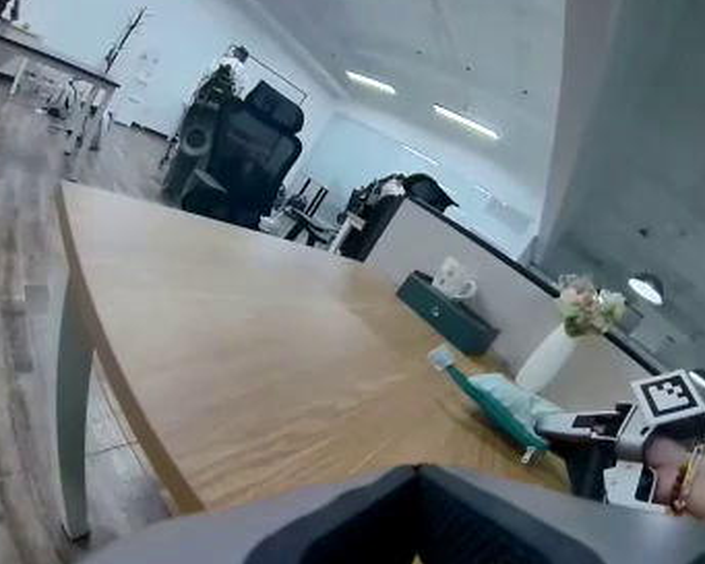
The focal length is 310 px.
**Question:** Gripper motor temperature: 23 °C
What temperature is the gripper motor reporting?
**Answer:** 23 °C

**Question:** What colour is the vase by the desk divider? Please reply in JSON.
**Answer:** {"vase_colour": "white"}

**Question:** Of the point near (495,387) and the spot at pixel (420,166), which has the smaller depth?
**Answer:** the point near (495,387)

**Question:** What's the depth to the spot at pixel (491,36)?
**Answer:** 9.4 feet

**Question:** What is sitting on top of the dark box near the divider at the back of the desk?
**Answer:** A mug

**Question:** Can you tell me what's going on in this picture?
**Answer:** A gripper at the right holds a green item over a wooden desk in an office, with a mug on a dark box, a vase of flowers and a black office chair beyond.

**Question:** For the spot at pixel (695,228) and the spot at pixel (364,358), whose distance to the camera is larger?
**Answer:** the spot at pixel (695,228)

